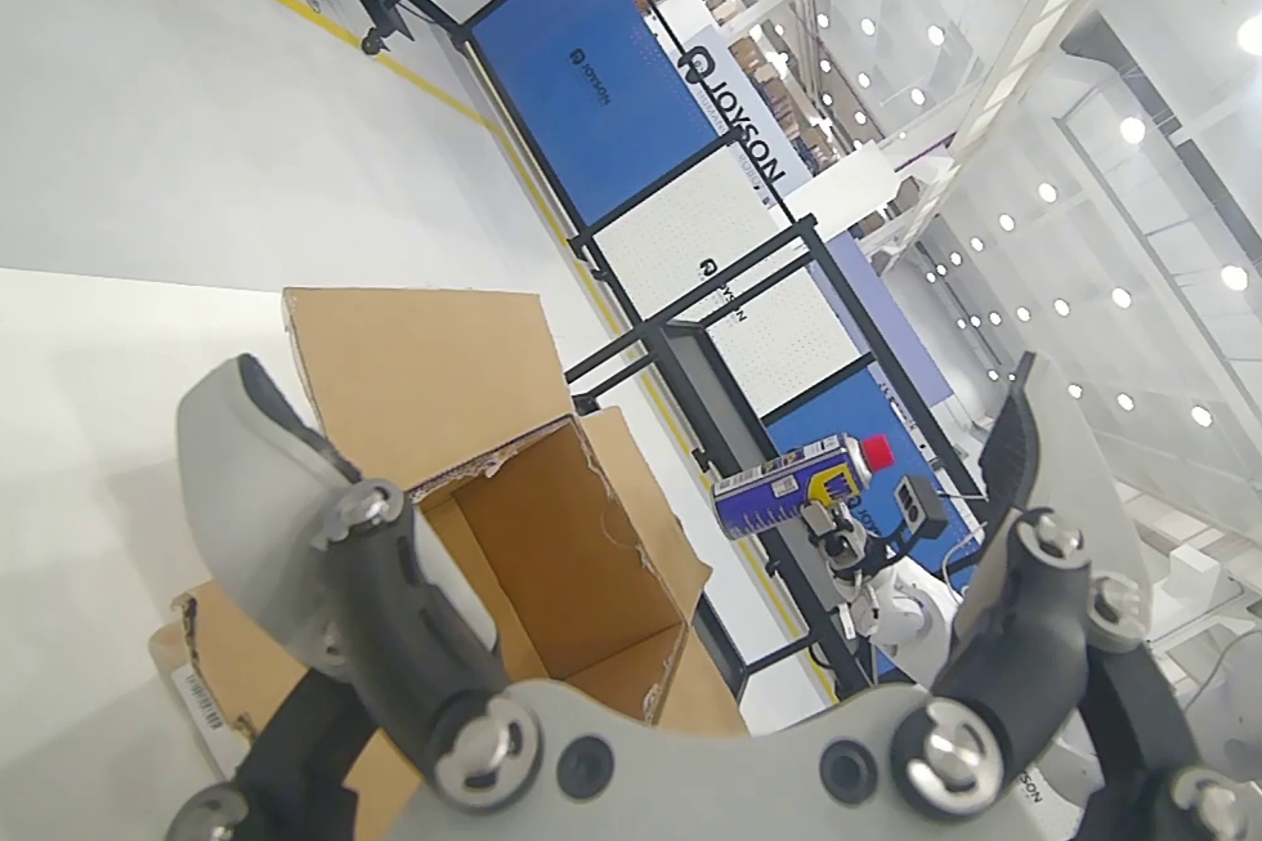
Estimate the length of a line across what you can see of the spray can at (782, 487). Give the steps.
True size ≈ 19.1 cm
Opposite edges: (717, 510), (890, 449)
Size in the image = √((890 - 717)² + (510 - 449)²) = 183 px
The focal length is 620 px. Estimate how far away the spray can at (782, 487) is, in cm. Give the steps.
Depth = focal length · true size / size in the image = 620 · 19.1 / 183 = 64.7 cm
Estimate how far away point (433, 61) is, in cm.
310.2
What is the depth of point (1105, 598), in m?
0.08
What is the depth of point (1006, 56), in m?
4.83
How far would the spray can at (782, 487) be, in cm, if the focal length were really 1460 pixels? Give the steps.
Depth = focal length · true size / size in the image = 1460 · 19.1 / 183 = 152.4 cm
